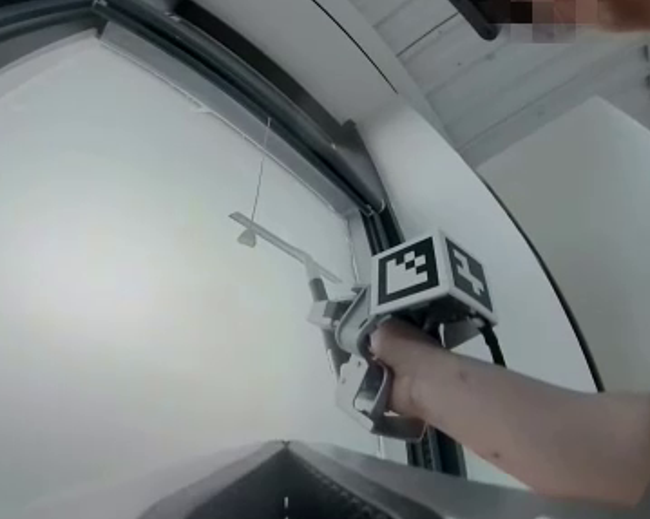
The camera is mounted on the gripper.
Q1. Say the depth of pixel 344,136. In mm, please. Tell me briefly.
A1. From where the picture was taken, pixel 344,136 is about 1229mm away.

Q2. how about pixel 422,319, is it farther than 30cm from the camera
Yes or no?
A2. No.

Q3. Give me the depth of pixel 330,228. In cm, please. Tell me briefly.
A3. In camera coordinates, pixel 330,228 has a depth of 68.0cm.

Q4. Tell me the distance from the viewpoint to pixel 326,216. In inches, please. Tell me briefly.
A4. In camera coordinates, pixel 326,216 has a depth of 27.7in.

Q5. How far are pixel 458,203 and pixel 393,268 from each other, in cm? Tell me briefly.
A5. Taking depth into account, pixel 458,203 and pixel 393,268 are 55.9cm apart.

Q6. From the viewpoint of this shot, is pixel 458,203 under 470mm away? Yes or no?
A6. No.

